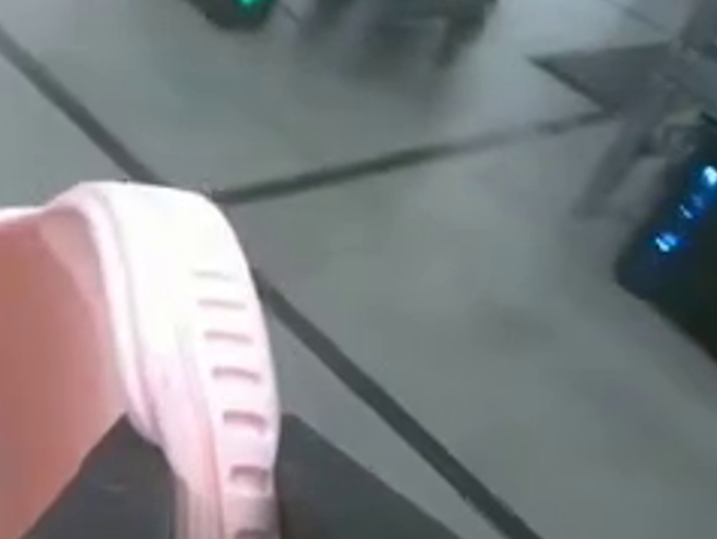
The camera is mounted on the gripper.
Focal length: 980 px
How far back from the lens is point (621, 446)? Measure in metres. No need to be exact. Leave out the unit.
2.51

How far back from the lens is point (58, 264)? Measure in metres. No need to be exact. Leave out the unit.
0.13

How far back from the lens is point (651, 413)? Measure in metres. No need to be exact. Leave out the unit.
2.68

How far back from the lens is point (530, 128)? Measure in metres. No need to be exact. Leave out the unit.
3.95

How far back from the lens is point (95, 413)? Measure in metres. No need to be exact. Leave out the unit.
0.13

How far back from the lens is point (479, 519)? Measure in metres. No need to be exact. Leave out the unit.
2.12

